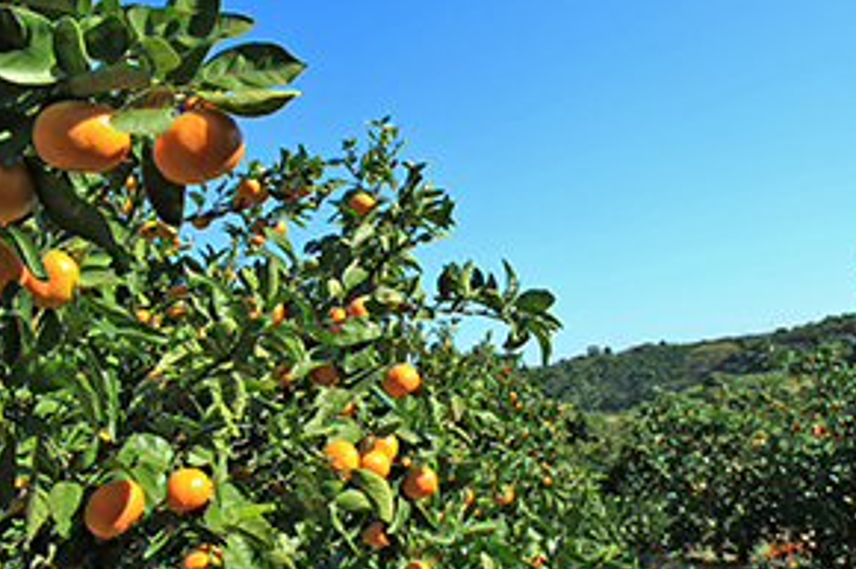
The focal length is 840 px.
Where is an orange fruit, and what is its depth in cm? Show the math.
Position in the image: (78, 137)
Edges: (33, 128), (128, 148)
Size in pixels = √((128 − 33)² + (148 − 128)²) = 97 px
Real size ≈ 5.9 cm
Distance = focal length × real size ÷ size in pixels = 840 × 5.9 ÷ 97 = 51.1 cm
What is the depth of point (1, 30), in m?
0.528
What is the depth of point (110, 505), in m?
0.827
